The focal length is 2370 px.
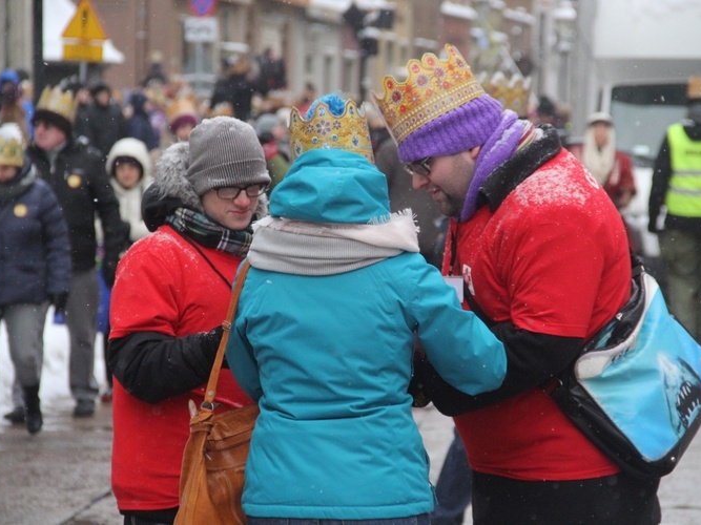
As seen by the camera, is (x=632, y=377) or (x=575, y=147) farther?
(x=575, y=147)

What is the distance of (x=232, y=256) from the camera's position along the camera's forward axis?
685 centimetres

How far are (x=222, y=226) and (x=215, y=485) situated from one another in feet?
3.64

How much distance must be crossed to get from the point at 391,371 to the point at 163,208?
1.44m

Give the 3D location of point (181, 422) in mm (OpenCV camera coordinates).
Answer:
(-476, 451, 6680)

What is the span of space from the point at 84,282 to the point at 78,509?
4.93 metres

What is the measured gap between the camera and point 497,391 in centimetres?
602

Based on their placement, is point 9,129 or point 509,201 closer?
point 509,201

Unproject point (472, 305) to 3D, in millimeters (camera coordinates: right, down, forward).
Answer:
(325, 113, 6322)

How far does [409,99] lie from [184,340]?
89 cm

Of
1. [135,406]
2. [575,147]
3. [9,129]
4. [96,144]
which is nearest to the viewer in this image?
[135,406]

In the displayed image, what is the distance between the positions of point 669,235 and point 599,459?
13.9 metres

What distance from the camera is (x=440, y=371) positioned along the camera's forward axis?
5.76 m

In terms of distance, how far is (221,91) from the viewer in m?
34.9

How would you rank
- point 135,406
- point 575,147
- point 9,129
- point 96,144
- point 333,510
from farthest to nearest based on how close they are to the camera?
point 96,144
point 575,147
point 9,129
point 135,406
point 333,510

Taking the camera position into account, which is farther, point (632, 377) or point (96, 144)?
point (96, 144)

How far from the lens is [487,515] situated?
21.7 feet

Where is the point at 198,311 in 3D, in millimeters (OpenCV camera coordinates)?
(-429, 138, 6687)

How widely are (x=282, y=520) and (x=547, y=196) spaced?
3.58 ft

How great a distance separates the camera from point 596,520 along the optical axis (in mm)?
6210

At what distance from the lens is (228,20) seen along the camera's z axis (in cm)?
7252

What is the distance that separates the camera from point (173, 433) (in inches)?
262

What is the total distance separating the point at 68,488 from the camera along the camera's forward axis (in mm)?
12093
